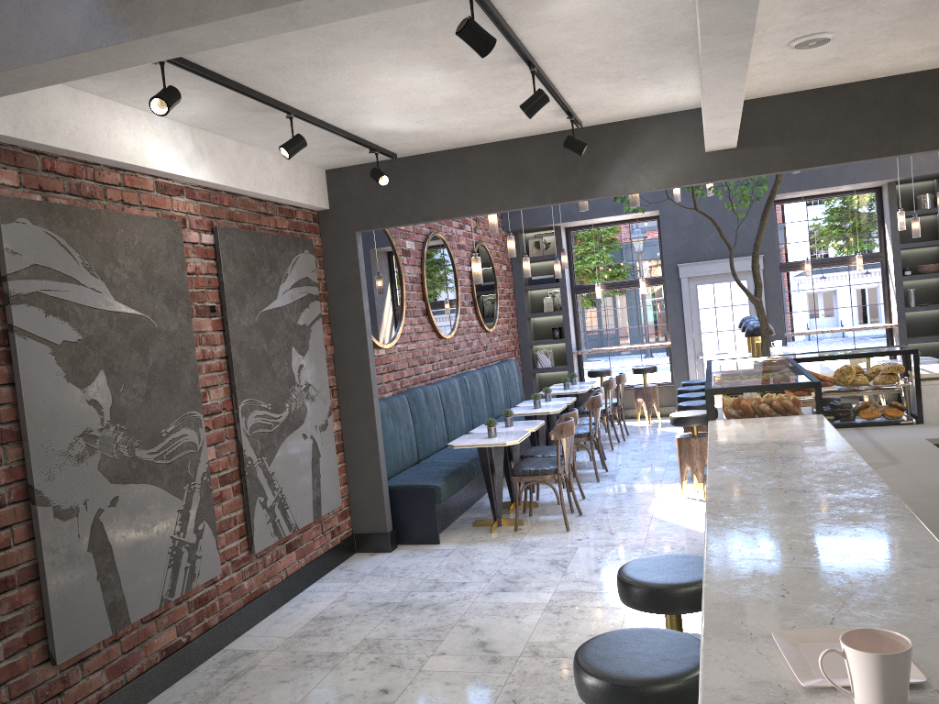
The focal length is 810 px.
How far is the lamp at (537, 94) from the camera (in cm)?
408.9
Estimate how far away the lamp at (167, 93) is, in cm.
343.0
